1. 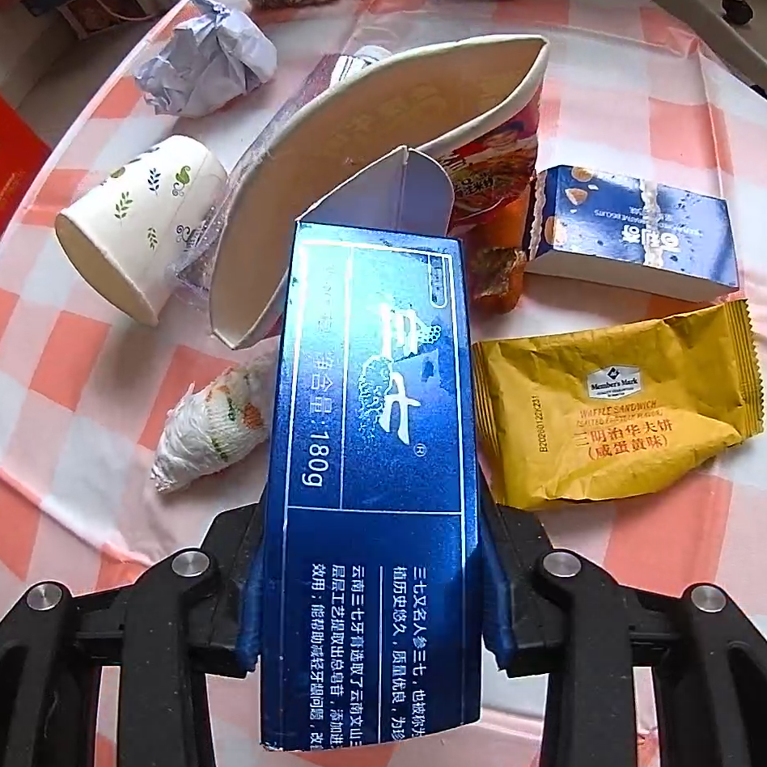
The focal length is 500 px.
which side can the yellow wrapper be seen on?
right
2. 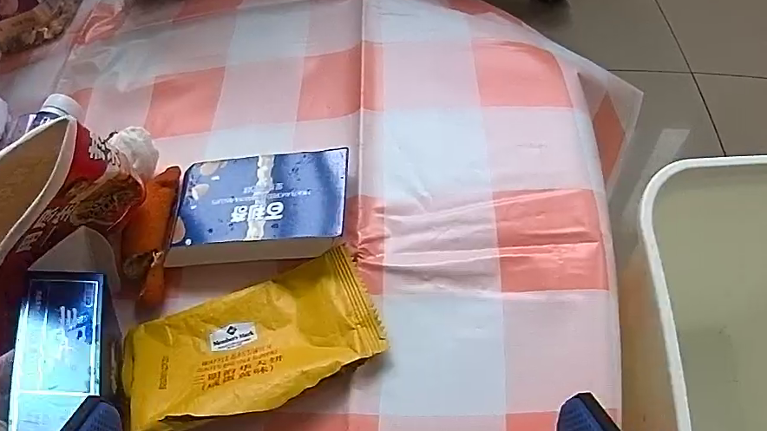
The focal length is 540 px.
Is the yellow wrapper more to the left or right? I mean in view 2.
left
